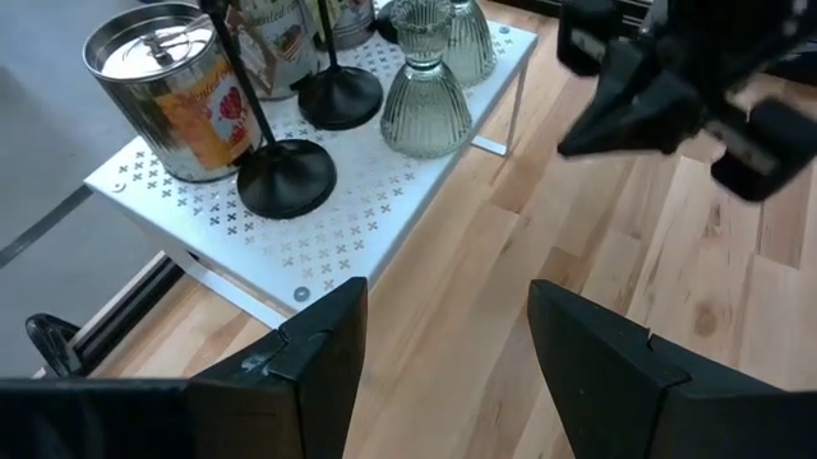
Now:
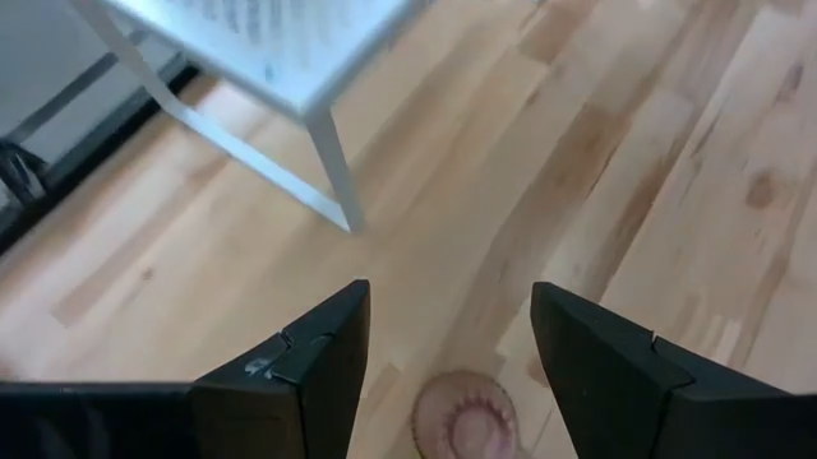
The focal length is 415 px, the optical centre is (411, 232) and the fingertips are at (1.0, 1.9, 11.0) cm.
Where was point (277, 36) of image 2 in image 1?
[306, 258]
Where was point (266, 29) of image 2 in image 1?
[296, 252]
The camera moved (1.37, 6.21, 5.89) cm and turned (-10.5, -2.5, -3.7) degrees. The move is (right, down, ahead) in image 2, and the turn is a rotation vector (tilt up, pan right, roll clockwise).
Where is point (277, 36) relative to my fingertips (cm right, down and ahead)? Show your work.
Match in image 1: (306, 258)
Lens distortion: small
With the camera's turn undone = (306, 258) rotated by (10.5, 2.5, 3.7) degrees = (325, 176)
Parallax in y = 176 - 36 = 140 px
Pixels from centre = 176 - 232 = -56 px
Depth = (focal length · move down - pixels from centre · move ahead) / parallax = (415 · 6.21 - (-56) · 5.89) / 140 = (2577.15 - (-329.84)) / 140 = 2906.99 / 140 = 20.8 cm
Right of the camera ≈ -6.8 cm
Down from the camera ≈ -10.0 cm
From the fingertips = (right, down, depth) - fingertips = (-6.8, -10.0, 20.8) - (1.0, 1.9, 11.0) = (-7.8, -11.9, 9.8) cm
Would the fingertips close on that exact spot? no
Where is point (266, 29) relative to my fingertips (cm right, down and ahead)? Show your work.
Match in image 1: (296, 252)
Lens distortion: small
With the camera's turn undone = (296, 252) rotated by (10.5, 2.5, 3.7) degrees = (316, 169)
Parallax in y = 169 - 29 = 140 px
Pixels from centre = 169 - 232 = -63 px
Depth = (focal length · move down - pixels from centre · move ahead) / parallax = (415 · 6.21 - (-63) · 5.89) / 140 = (2577.15 - (-371.07)) / 140 = 2948.22 / 140 = 21.1 cm
Right of the camera ≈ -7.5 cm
Down from the camera ≈ -10.4 cm
From the fingertips = (right, down, depth) - fingertips = (-7.5, -10.4, 21.1) - (1.0, 1.9, 11.0) = (-8.5, -12.3, 10.1) cm
Would the fingertips close on that exact spot? no
